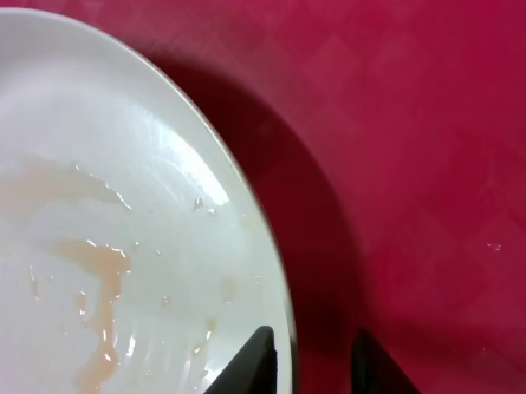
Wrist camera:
[INFO] pre-approach TCP alignment for the white plate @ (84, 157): Left: 7.7 cm, then up: 3.2 cm.
[INFO] the white plate distance from lens: 12.7 cm.
